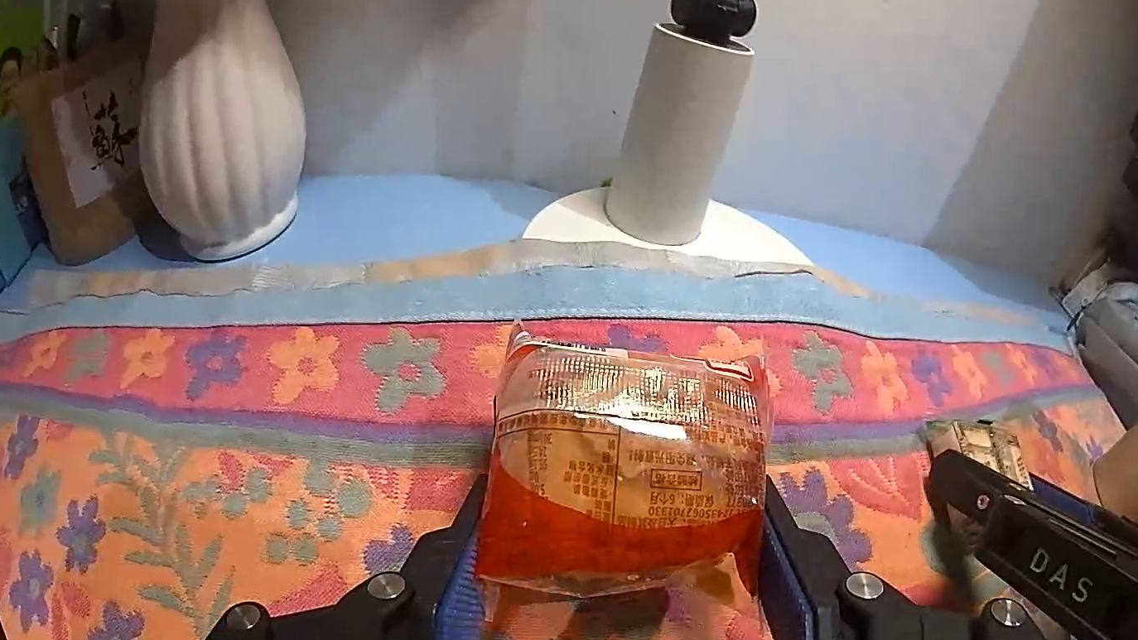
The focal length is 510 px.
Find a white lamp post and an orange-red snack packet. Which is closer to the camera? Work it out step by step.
White lamp post: at (670, 141), depth: about 20.9 cm
Orange-red snack packet: at (625, 464), depth: about 9.2 cm
Depths: 9.2 < 20.9
Closer to the camera: orange-red snack packet
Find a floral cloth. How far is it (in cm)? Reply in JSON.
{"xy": [197, 473], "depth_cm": 11.6}
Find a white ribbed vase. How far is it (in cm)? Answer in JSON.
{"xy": [214, 117], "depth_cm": 14.9}
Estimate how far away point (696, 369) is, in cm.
10.7
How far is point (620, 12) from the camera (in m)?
0.23
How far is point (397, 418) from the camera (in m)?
0.15
